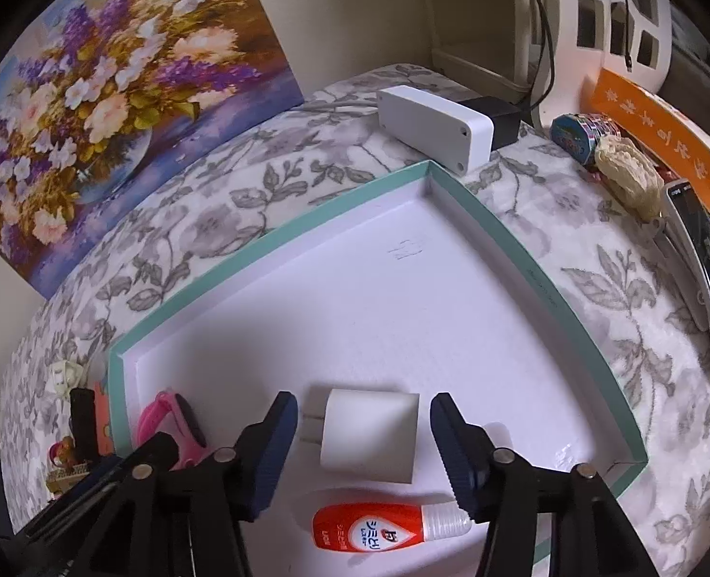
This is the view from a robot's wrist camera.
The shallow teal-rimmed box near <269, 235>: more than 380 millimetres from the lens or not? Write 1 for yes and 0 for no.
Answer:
0
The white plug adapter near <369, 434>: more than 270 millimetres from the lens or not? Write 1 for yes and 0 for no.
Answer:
0
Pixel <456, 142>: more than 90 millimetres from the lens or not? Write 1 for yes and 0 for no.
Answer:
1
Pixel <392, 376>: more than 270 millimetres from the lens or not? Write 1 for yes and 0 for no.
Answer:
0
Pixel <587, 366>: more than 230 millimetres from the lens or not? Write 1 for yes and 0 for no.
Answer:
0
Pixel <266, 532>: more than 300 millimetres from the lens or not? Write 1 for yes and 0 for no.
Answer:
0
